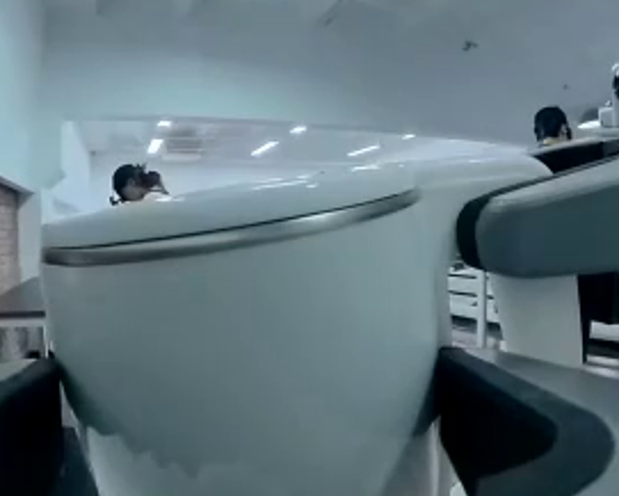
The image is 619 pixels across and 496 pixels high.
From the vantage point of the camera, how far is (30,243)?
2.136 meters

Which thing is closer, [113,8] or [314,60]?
[113,8]

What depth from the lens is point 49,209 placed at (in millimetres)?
2337

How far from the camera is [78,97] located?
2254mm

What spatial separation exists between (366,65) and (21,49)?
11.743ft

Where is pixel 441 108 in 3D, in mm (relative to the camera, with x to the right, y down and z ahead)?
(1872, -1852, 4412)

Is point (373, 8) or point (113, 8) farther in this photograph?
point (373, 8)

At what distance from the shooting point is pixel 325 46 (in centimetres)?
347.2

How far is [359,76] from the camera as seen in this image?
375.2cm

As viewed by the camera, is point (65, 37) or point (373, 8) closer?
point (65, 37)

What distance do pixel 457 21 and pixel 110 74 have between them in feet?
13.739

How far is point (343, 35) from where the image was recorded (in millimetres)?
3579

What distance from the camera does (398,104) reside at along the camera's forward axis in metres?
4.091

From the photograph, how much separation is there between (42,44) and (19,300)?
2.237 metres

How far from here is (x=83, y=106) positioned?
2.287m

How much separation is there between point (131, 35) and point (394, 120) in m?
3.140

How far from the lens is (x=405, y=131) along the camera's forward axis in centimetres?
422.7

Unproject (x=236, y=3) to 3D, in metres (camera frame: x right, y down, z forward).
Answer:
(-0.672, -2.433, 2.832)

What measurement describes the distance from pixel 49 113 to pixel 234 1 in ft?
6.821

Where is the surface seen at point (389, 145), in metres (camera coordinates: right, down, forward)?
(1.349, -1.659, 5.496)

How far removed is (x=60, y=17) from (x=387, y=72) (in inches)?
144.90
